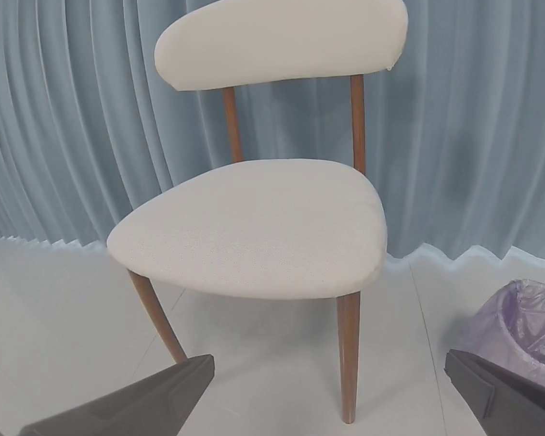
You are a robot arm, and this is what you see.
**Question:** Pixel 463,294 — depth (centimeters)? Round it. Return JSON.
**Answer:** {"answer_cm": 60}

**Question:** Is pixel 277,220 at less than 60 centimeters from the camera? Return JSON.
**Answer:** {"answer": true}

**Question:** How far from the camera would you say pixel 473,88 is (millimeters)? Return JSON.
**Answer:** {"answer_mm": 476}

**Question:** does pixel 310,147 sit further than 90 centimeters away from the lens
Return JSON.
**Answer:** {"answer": false}

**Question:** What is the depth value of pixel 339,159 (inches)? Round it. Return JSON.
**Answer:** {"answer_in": 25}

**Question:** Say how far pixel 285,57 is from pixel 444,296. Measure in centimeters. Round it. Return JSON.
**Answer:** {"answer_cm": 75}

